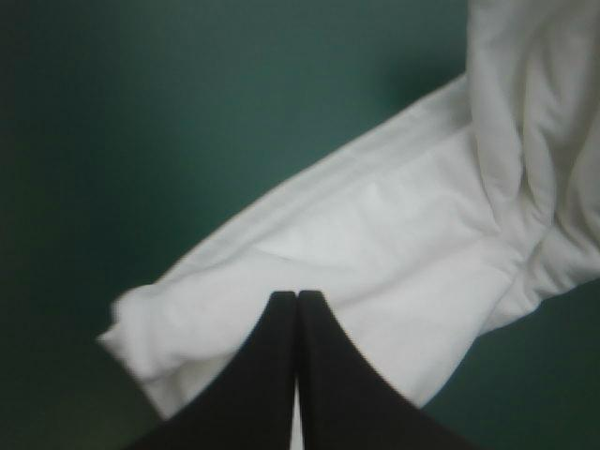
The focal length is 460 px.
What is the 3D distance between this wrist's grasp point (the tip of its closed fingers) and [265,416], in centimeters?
5.5

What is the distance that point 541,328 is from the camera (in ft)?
0.869

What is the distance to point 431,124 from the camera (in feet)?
0.863

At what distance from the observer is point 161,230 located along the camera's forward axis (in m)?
0.258

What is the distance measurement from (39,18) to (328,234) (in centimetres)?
19.8

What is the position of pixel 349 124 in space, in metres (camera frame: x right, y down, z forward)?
(0.030, -0.044, 0.264)

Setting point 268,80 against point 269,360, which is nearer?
point 269,360

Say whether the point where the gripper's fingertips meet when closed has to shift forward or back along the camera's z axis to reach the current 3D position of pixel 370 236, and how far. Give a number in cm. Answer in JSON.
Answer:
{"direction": "forward", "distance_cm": 13.5}

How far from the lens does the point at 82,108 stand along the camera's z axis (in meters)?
0.259

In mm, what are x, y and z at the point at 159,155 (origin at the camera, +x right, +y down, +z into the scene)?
(-76, -26, 260)

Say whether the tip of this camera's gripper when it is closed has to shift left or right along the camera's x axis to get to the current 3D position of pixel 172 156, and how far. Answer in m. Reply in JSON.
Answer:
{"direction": "left", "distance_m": 0.070}

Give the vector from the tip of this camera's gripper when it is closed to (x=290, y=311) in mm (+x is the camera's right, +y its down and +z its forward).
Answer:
(-3, -7, -18)

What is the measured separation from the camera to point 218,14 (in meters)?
0.259

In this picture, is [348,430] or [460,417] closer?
[348,430]

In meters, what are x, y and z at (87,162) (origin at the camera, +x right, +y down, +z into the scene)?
(-0.115, -0.022, 0.258)

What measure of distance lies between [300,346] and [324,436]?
0.120 ft

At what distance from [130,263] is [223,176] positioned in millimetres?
70

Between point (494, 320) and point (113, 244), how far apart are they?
0.707ft

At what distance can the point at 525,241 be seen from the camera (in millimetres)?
259

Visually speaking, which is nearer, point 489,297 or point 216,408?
point 216,408

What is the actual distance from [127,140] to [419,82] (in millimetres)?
167

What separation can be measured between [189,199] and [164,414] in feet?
0.383

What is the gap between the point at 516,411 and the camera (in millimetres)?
260

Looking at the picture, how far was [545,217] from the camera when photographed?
10.09 inches

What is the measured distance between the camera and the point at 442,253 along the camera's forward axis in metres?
0.259
